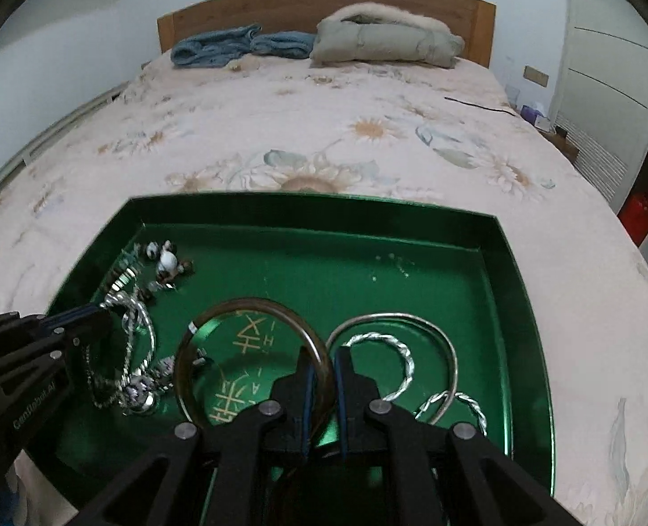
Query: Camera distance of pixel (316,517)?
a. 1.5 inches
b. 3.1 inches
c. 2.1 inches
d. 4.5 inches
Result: b
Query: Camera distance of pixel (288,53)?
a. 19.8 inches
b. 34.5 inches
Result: b
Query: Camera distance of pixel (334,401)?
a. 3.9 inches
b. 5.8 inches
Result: a
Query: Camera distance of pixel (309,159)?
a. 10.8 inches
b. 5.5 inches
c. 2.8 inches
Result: a
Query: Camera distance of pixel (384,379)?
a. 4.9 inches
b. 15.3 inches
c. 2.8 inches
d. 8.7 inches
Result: a
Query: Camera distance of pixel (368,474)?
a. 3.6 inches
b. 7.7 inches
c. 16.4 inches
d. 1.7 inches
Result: a
